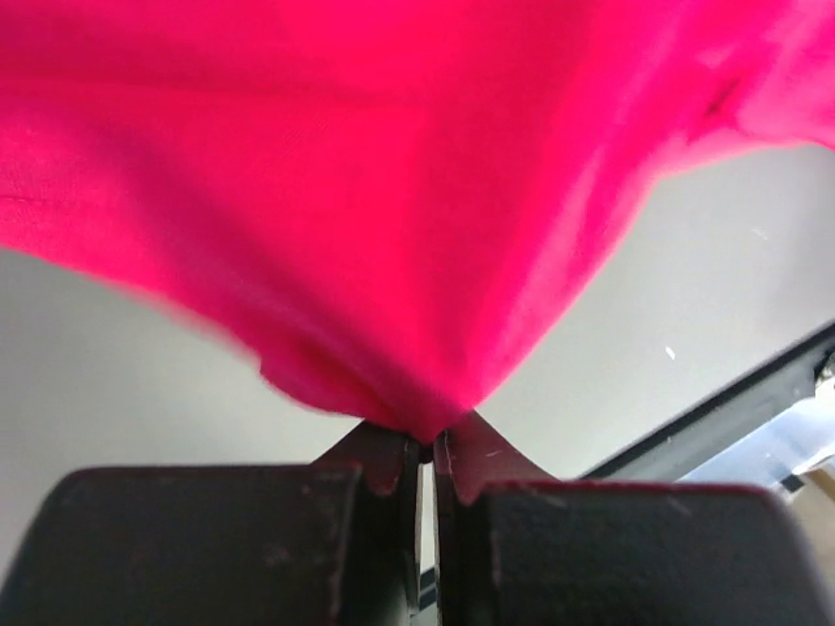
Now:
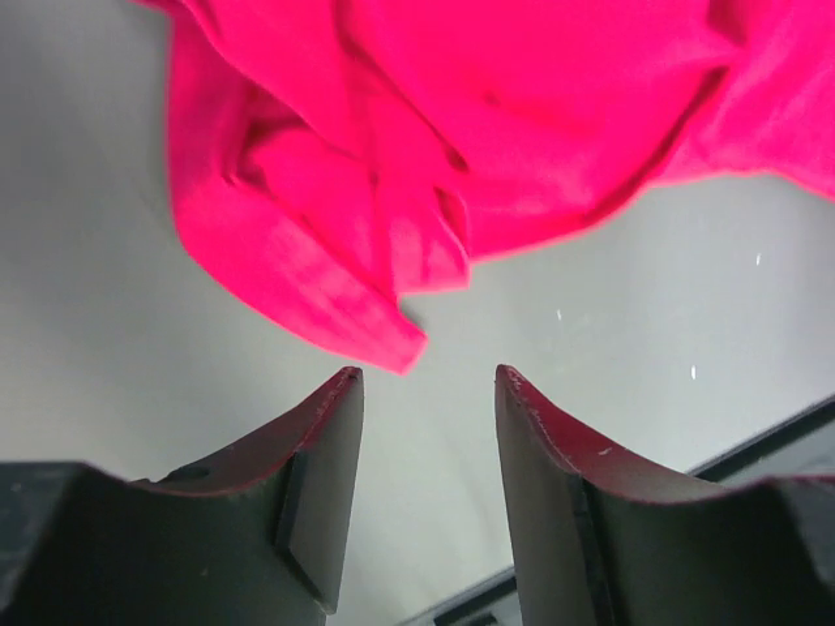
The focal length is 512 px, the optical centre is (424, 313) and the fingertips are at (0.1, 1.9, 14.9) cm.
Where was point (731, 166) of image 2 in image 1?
[762, 142]
